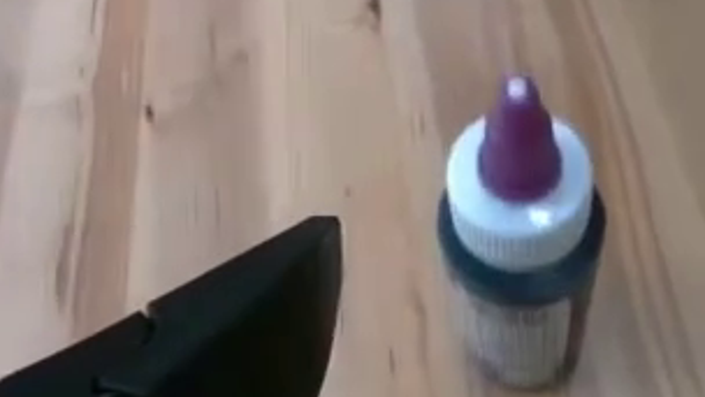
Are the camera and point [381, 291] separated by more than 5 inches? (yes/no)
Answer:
Yes.
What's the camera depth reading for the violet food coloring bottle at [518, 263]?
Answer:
5.5 inches.
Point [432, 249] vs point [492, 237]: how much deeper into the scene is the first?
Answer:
3.9 inches.
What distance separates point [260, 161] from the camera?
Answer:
10.3 inches.
